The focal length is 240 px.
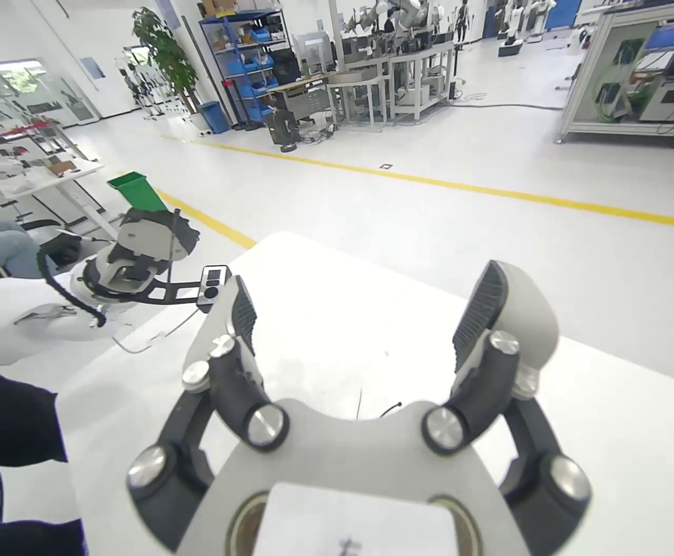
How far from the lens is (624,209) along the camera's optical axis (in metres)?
1.606

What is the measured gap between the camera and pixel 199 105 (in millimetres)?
4917

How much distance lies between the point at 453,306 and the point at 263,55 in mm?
5842

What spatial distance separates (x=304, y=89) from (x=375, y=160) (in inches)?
82.62

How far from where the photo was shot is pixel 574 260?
138.1cm

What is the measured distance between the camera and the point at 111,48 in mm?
4875

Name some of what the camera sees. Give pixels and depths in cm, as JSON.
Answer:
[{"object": "white label", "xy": [347, 518], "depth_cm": 4.5}]

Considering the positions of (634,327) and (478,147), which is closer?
(634,327)

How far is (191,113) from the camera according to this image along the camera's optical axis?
500.9 centimetres

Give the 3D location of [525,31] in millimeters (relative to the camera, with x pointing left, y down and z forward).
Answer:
(-3954, -5370, 5494)

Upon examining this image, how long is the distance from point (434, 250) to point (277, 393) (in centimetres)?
142.5

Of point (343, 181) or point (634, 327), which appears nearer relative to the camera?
point (634, 327)

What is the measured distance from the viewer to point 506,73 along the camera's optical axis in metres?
4.657

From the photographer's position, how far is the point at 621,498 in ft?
0.864

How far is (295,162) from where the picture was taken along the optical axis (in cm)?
319.6

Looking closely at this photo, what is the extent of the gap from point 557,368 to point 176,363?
2.277ft

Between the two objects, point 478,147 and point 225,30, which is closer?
point 478,147

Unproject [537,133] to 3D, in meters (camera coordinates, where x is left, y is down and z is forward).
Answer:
(-2.030, -1.417, 2.638)
